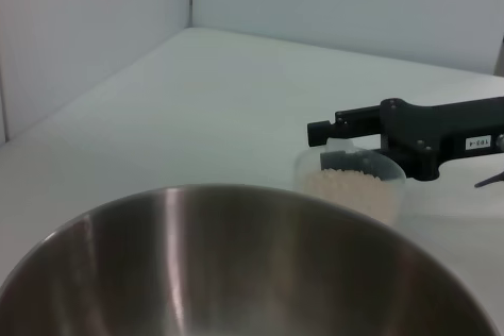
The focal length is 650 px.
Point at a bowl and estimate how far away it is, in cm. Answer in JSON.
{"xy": [248, 304], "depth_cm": 38.4}
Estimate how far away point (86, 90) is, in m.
0.707
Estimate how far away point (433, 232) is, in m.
0.494
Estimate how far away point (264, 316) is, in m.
0.383
